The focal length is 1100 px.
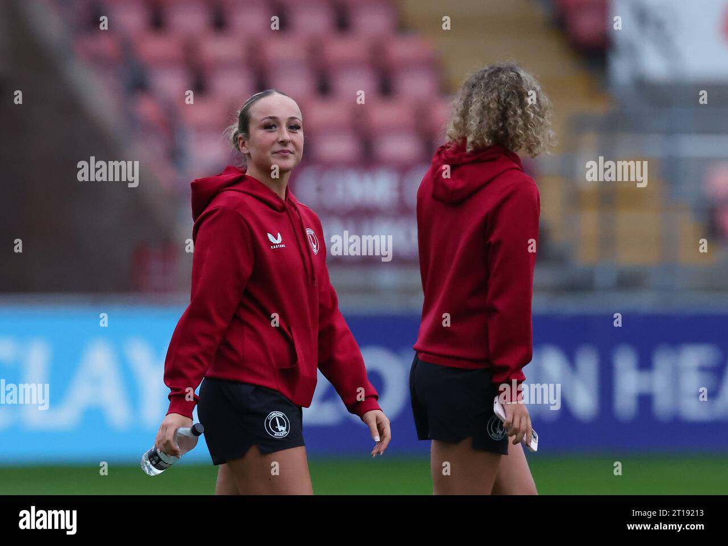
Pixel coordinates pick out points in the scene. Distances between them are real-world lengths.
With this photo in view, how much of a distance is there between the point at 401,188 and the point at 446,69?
3.14 m

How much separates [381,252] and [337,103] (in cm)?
273

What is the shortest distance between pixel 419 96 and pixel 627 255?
3.36 metres

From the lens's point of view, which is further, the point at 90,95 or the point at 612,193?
the point at 90,95

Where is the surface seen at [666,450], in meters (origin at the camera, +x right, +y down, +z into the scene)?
(1.81, 1.06, 6.61)

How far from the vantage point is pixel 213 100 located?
9.90 m

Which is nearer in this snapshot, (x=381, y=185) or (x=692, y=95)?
(x=381, y=185)

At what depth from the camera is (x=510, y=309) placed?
2.80 metres

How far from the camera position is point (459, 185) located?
2936 mm

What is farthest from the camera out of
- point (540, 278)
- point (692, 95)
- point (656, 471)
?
point (692, 95)

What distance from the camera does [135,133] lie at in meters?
8.93

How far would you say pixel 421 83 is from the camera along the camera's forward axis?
409 inches

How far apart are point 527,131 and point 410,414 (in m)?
3.71

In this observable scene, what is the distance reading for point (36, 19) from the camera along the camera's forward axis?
361 inches

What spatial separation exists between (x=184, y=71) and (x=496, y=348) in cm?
783

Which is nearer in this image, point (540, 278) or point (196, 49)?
point (540, 278)

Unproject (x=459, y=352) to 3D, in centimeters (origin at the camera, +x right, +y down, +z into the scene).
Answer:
(25, 21, 292)

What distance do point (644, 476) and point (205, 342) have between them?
4035 millimetres

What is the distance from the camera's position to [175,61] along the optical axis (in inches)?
398

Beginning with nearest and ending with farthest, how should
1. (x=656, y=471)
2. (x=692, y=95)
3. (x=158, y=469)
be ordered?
(x=158, y=469) < (x=656, y=471) < (x=692, y=95)

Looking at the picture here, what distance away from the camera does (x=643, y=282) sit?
7.48 m

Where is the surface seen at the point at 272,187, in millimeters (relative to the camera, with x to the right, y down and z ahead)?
(-244, -228, 2941)

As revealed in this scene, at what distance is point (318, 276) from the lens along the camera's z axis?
3.02 meters
